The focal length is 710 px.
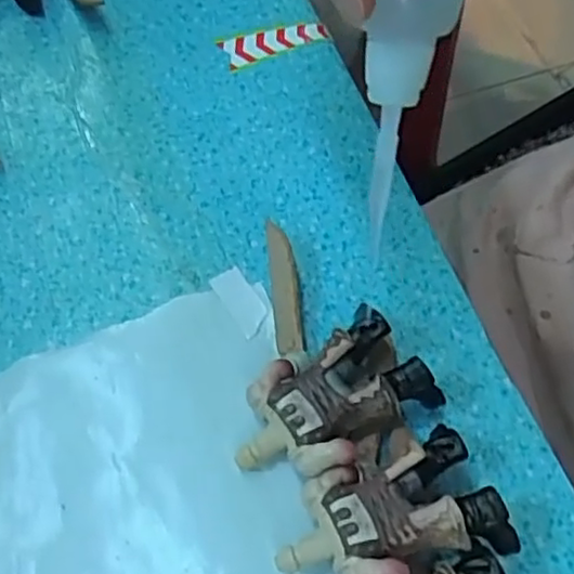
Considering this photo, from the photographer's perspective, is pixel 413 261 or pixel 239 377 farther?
pixel 413 261

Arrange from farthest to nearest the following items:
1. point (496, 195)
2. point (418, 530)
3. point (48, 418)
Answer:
1. point (496, 195)
2. point (48, 418)
3. point (418, 530)

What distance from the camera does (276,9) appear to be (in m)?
0.300

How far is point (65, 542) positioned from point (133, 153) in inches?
5.46

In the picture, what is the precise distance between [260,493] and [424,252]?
0.330ft

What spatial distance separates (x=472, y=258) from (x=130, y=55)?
224 mm

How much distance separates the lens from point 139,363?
225 mm

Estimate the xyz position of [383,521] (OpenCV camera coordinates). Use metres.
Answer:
(0.025, 0.062, 0.190)

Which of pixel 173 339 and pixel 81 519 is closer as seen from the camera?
pixel 81 519

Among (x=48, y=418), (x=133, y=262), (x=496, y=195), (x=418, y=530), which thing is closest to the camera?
(x=418, y=530)

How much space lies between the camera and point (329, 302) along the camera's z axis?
241 mm

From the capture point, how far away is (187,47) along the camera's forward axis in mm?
288

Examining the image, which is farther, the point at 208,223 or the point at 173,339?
the point at 208,223

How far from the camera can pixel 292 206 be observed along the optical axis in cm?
25.8

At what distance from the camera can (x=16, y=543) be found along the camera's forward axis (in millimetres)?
199

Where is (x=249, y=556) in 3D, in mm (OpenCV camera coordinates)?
(-11, 76, 202)

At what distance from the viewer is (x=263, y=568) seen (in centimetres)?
20.0

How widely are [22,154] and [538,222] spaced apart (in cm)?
27.1

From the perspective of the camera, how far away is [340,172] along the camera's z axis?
26.4 centimetres

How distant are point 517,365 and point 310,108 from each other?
19.1 cm

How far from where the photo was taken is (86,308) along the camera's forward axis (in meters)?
0.236

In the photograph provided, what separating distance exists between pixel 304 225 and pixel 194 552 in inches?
4.56

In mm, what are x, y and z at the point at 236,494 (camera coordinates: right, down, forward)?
(-15, 61, 209)
